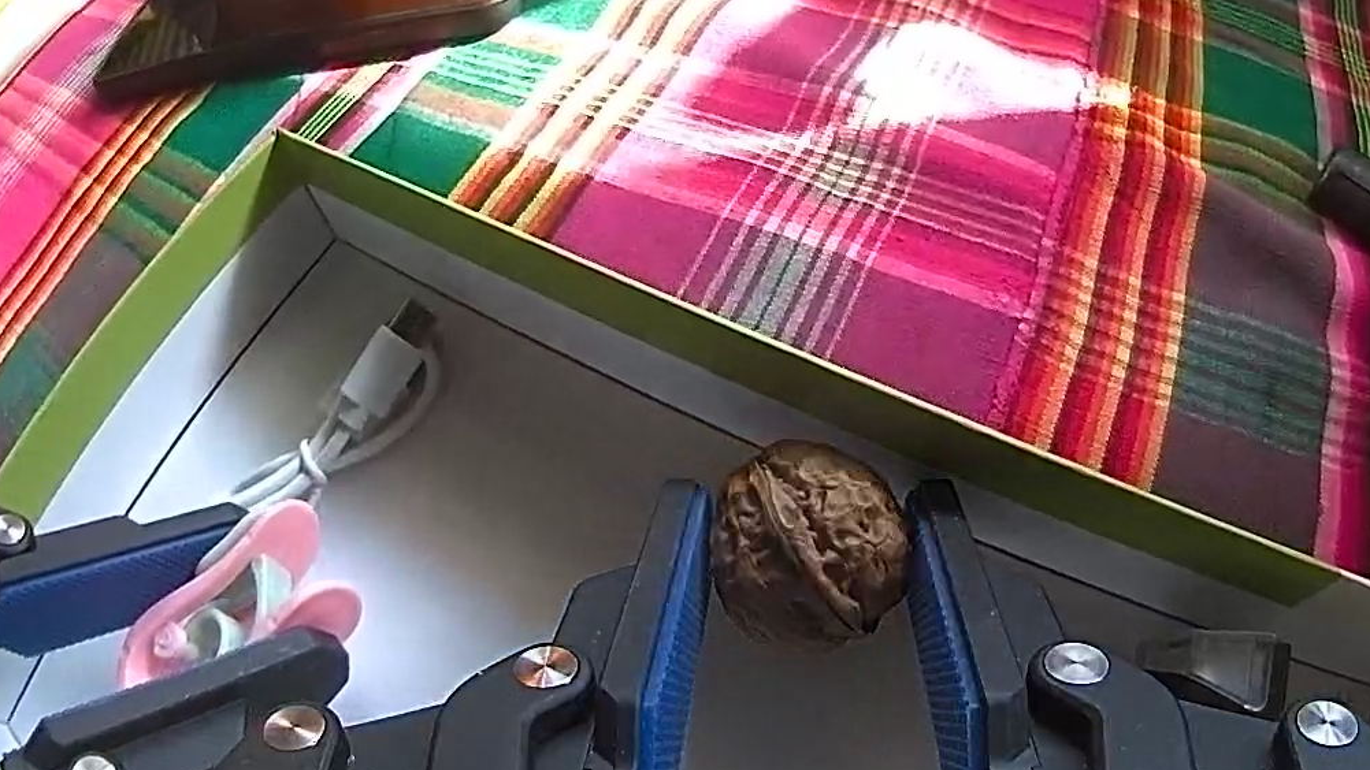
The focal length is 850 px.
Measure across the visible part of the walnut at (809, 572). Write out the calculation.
Real size ≈ 2.8 cm
Endpoints: (809, 442), (809, 646)
Apparent size = 646 − 442 = 204 px
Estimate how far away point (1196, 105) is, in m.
0.200
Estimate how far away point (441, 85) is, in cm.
20.1
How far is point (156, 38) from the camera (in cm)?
21.0
